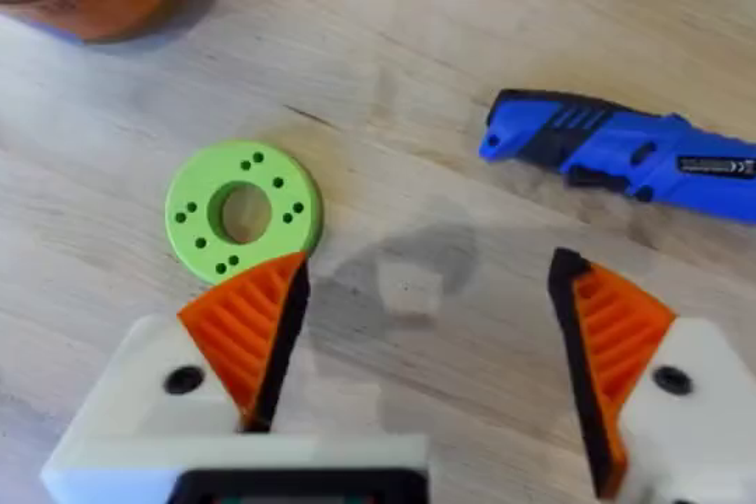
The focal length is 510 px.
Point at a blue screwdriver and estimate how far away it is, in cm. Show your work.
Position in the image: (664, 146)
Edges: (663, 203), (682, 118)
Apparent span = √((682 − 663)² + (203 − 118)²) = 87 px
Real span ≈ 4.8 cm
Distance = focal length × real span / apparent span = 510 × 4.8 / 87 = 28.1 cm
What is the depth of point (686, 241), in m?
0.323
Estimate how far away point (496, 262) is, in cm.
32.1
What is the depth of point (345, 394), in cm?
31.6
